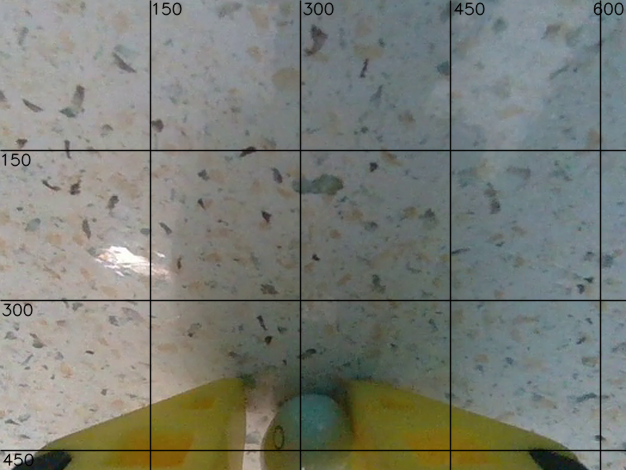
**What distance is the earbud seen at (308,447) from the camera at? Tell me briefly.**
Looks like 0.081 metres.

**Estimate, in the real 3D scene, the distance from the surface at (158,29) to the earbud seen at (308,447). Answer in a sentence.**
That's roughly 0.070 metres.

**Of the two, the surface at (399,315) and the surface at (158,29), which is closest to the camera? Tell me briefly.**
Should be the surface at (158,29).

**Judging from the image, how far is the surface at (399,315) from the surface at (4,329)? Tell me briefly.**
Best guess: 0.077 metres.

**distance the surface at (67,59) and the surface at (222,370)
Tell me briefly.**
Around 0.061 metres.

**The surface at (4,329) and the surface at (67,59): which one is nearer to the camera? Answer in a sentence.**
Pretty sure it's the surface at (67,59).

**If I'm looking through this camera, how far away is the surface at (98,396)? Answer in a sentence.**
The surface at (98,396) sits about 0.097 metres away.

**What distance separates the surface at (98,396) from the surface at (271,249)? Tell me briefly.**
~0.054 metres

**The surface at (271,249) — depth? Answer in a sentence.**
The surface at (271,249) sits about 0.077 metres away.

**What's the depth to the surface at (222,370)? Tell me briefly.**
0.091 metres, roughly.

